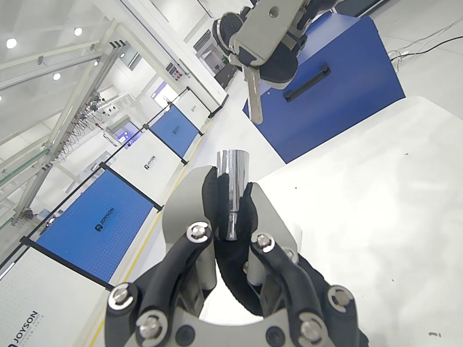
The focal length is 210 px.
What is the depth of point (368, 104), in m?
0.601
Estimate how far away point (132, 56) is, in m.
5.771
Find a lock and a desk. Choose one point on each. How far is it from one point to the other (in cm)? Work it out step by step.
Lock: at (231, 189), depth ~ 12.3 cm
Desk: at (405, 214), depth ~ 33.5 cm
Offset across the image ~ 28.6 cm
Depth offset = 33.5 - 12.3 = 21.2 cm
Distance = sqrt(offset across the image**2 + depth offset**2) = sqrt(28.6**2 + 21.2**2) = 35.6 cm
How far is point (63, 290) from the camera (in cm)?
267.1
